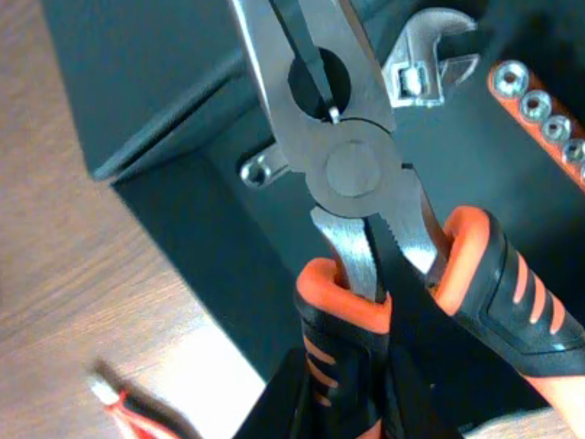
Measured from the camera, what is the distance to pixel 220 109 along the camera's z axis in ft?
0.71

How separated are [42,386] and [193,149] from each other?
0.906 feet

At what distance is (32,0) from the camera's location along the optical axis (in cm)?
28.4

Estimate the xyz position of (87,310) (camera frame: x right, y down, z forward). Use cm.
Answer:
(-14.9, 6.7, 36.8)

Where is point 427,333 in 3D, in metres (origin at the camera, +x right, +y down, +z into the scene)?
(0.080, 0.068, 0.272)

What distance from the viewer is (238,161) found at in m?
0.28

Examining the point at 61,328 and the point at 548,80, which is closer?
the point at 548,80

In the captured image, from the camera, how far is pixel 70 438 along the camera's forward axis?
1.433 ft

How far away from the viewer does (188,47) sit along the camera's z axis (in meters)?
0.17

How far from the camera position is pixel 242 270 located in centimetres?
25.5

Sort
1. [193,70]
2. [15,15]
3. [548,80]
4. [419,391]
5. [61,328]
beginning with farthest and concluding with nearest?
[61,328] > [15,15] > [548,80] > [193,70] > [419,391]

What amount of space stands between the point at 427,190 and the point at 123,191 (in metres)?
0.15

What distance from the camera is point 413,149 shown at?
240mm

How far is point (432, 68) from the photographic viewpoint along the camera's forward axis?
21.3cm

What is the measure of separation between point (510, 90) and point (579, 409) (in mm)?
163

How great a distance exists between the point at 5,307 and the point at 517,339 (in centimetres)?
41.8

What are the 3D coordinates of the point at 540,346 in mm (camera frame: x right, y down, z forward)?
(40, 21, 73)

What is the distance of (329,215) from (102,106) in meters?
0.15

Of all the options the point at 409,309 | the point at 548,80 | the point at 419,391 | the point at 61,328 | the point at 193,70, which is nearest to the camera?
the point at 419,391

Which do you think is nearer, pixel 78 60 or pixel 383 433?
pixel 383 433

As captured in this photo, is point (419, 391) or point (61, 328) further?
point (61, 328)

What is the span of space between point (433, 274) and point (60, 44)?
204 mm

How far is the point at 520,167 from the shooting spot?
0.734 ft
